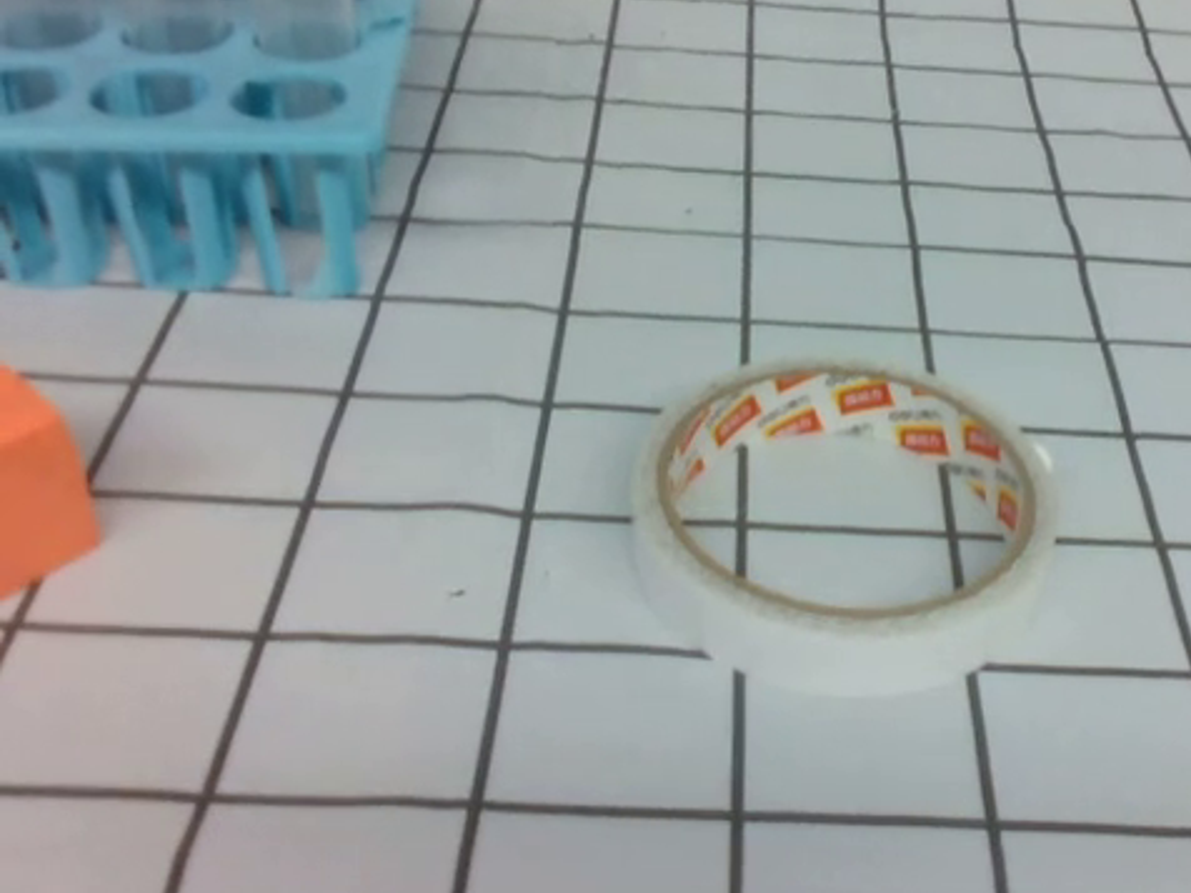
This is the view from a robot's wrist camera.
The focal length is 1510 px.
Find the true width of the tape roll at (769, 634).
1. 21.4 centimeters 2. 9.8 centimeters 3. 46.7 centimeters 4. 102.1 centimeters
2. 9.8 centimeters
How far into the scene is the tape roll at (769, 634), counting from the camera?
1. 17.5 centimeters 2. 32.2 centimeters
2. 32.2 centimeters
